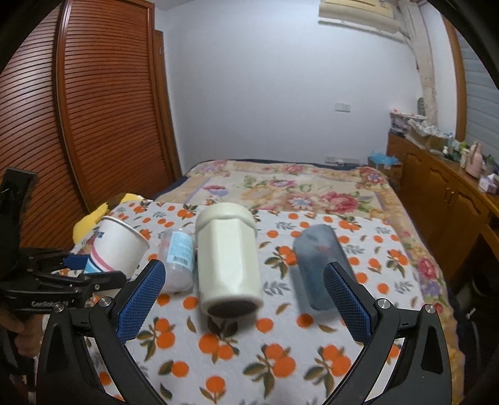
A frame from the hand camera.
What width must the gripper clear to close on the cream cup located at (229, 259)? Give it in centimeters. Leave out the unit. 7.0
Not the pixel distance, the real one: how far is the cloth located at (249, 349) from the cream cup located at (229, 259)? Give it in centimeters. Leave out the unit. 10.9
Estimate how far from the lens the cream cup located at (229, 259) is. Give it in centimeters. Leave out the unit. 19.7
